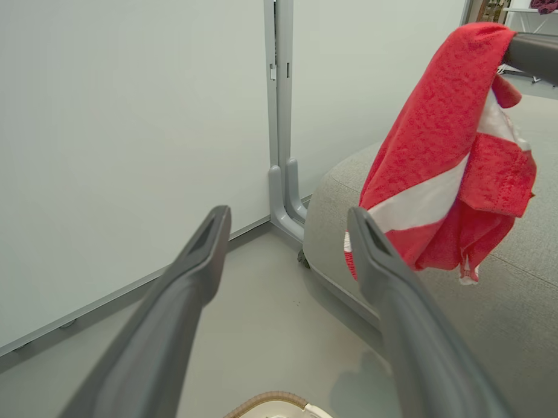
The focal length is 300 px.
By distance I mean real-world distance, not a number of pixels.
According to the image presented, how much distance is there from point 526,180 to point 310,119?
0.704 meters

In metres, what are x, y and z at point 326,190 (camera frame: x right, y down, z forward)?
(0.096, -0.038, 0.588)

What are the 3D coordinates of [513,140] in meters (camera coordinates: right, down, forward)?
(0.158, -0.046, 0.191)

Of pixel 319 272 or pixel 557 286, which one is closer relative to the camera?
pixel 557 286

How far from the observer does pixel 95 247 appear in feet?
1.937

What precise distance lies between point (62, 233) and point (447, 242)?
616mm

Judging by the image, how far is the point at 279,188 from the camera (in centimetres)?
85.7

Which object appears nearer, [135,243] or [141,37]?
[141,37]

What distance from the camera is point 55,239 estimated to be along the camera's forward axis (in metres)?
0.534

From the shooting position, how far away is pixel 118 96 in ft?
1.660

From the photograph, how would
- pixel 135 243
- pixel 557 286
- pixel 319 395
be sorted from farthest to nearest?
1. pixel 135 243
2. pixel 319 395
3. pixel 557 286

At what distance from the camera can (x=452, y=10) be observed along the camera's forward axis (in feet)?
3.607

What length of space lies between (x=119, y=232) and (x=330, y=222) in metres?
0.435

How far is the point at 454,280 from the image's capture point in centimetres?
41.7

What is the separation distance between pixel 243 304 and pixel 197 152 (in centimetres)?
37.5

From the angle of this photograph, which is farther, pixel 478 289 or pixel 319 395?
pixel 319 395

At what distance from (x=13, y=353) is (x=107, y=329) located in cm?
19.0

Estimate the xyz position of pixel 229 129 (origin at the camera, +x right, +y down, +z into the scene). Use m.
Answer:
(-0.114, -0.187, 0.685)

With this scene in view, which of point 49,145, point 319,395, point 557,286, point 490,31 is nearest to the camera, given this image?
point 490,31

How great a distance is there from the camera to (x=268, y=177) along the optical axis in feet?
2.725

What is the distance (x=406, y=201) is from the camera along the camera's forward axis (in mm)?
235

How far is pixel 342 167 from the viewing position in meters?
0.599

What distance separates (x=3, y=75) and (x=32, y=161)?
131 mm
